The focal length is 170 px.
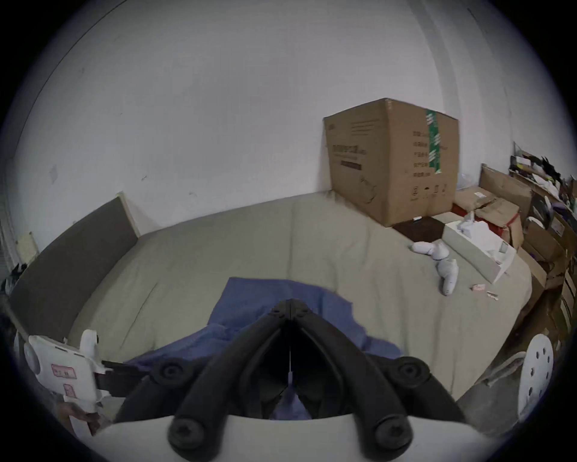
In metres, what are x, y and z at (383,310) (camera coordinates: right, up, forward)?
(0.211, -0.176, 0.315)

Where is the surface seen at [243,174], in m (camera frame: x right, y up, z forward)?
(-0.281, 0.351, 1.002)

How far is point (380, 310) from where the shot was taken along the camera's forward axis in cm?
31.8

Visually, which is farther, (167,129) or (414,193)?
(167,129)

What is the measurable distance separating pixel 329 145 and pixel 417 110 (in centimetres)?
60.4

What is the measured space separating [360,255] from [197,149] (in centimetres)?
103.8

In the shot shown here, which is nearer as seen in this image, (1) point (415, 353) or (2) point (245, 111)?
(1) point (415, 353)

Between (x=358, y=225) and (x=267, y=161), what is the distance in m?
0.67

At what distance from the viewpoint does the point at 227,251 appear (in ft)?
2.04

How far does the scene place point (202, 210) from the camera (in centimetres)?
104.8

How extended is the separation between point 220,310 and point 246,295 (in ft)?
0.26

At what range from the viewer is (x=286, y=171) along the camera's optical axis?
1.04 meters

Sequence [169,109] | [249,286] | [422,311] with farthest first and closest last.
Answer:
1. [169,109]
2. [249,286]
3. [422,311]

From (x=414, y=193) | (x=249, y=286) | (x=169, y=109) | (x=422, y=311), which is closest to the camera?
(x=422, y=311)

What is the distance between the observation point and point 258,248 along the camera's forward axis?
61.0 cm

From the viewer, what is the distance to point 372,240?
550 millimetres

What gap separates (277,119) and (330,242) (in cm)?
79.8

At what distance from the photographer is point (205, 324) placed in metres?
0.35

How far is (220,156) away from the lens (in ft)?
3.03

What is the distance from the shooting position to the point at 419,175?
53.0 centimetres

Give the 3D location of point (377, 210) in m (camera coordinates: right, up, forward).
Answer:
(0.377, 0.088, 0.657)

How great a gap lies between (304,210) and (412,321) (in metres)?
0.68

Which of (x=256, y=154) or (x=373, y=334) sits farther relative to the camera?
(x=256, y=154)
